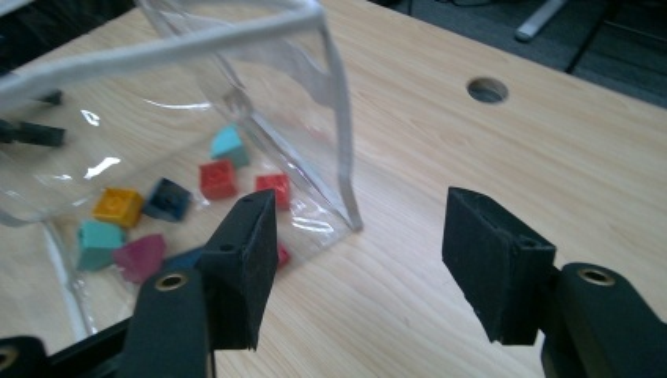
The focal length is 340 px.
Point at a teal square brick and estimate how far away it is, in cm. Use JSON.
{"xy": [101, 235], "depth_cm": 30.2}
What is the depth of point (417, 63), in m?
0.449
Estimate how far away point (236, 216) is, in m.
0.086
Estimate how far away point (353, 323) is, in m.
0.275
